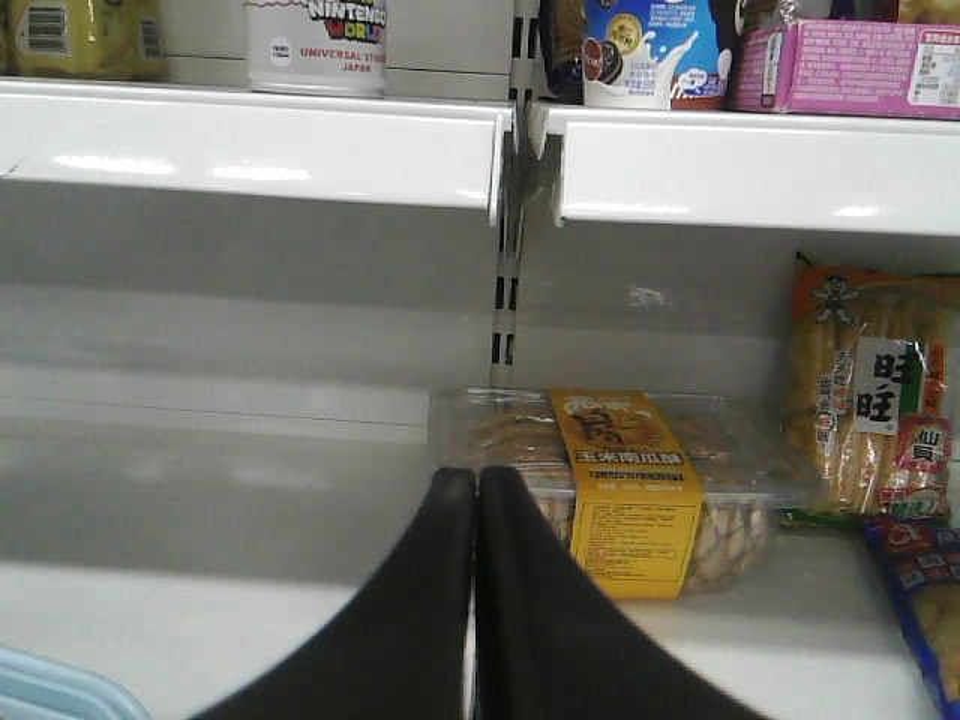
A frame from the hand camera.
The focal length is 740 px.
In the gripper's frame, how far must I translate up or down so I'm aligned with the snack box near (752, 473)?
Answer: down 17.1 cm
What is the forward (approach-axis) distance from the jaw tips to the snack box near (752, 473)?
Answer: 29.3 cm
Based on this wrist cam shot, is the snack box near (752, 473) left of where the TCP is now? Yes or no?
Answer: no
